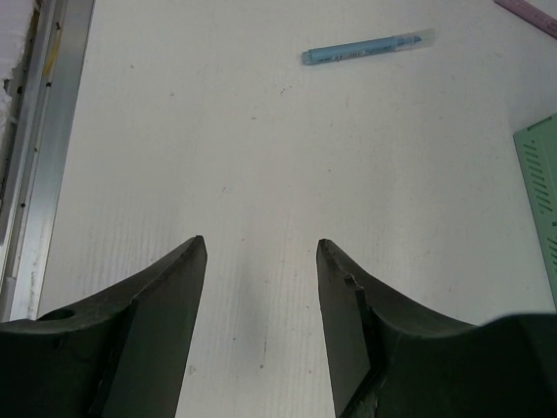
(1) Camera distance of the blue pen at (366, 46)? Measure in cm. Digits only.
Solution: 31.7
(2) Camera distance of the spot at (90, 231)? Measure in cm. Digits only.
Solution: 26.8
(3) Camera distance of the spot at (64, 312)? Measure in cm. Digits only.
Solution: 7.9
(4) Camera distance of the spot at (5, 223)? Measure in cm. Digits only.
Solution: 26.7
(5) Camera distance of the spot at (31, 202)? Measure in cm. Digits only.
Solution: 27.5
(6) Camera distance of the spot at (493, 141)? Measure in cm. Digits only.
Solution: 32.6
